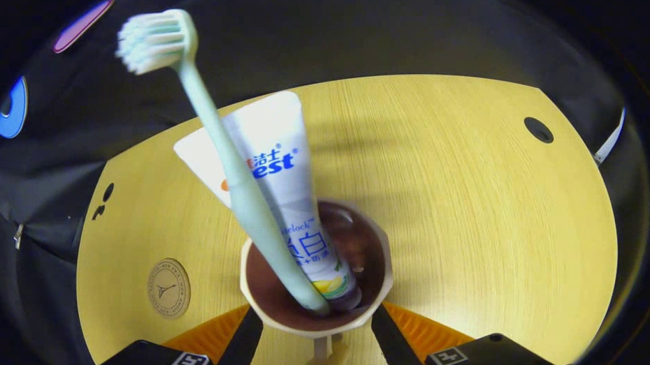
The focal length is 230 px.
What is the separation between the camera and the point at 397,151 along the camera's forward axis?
0.765ft

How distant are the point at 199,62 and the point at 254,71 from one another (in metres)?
0.081

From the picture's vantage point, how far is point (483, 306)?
134 mm

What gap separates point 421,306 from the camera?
151 mm

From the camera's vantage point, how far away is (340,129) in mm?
265

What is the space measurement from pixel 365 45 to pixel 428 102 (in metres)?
0.118

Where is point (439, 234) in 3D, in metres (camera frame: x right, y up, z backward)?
(0.104, -0.050, -0.180)

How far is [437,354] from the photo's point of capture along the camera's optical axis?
0.183 feet

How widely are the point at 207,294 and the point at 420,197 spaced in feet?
0.816

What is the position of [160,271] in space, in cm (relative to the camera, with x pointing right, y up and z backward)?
(-21.7, -12.7, -21.6)

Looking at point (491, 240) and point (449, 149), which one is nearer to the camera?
point (491, 240)

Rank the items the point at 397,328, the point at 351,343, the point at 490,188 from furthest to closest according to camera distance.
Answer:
the point at 490,188, the point at 351,343, the point at 397,328

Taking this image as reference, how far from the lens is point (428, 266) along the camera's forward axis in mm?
168

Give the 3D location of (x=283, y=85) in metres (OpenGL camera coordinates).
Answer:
(-0.061, 0.171, -0.315)

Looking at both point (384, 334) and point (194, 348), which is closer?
point (194, 348)

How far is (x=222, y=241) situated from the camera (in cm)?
22.2

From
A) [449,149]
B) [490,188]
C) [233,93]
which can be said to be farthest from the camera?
[233,93]

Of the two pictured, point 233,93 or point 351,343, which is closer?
point 351,343

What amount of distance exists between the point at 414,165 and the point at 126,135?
0.538 metres

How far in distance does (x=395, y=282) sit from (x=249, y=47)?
0.334 metres

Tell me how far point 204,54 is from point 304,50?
0.129 meters

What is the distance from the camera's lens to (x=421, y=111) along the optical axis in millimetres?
258

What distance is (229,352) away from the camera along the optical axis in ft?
0.217
